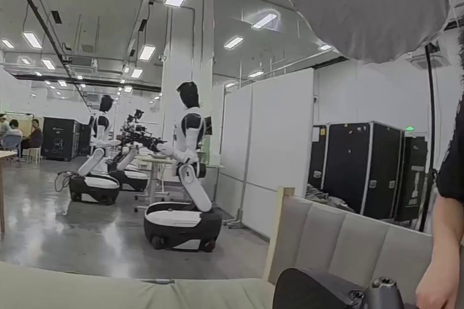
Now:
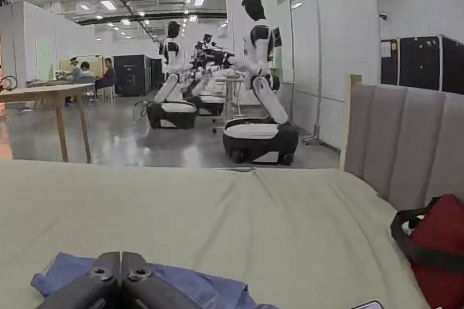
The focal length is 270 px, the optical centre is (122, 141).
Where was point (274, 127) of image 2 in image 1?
[197, 215]
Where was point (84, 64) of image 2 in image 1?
[13, 122]
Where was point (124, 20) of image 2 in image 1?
[61, 81]
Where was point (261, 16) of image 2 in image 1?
[195, 103]
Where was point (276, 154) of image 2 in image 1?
[198, 241]
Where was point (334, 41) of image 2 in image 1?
[265, 129]
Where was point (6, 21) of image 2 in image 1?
out of view
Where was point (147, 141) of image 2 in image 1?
[66, 216]
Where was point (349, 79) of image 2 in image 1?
[281, 190]
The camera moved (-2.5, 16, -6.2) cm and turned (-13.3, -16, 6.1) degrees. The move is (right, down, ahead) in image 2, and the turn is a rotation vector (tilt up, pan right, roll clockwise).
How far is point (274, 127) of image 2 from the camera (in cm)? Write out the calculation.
In image 1: (197, 215)
Lens distortion: too large to triangulate
Estimated depth ~ 215.2 cm
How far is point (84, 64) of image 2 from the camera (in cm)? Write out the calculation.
In image 1: (13, 122)
Lens distortion: too large to triangulate
Estimated depth ~ 668.6 cm
